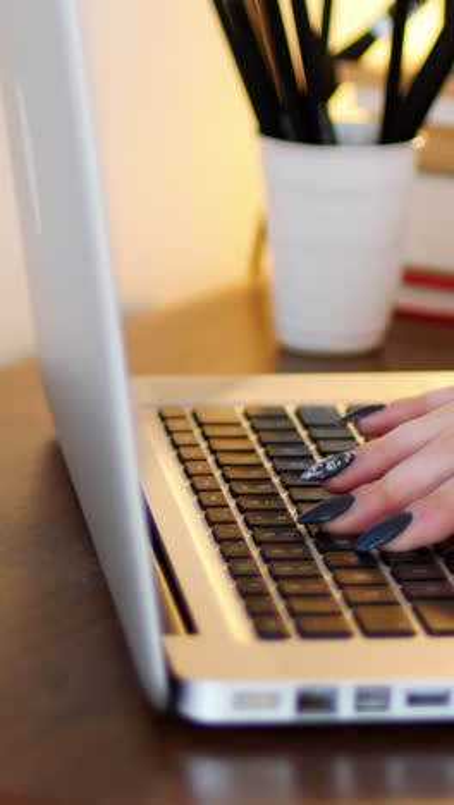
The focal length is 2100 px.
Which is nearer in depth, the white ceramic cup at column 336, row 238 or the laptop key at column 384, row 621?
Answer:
The laptop key, I think.
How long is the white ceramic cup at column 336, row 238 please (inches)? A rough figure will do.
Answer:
Probably 4 inches.
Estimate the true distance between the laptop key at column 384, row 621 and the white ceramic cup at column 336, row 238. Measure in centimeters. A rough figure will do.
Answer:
That's roughly 32 centimeters.
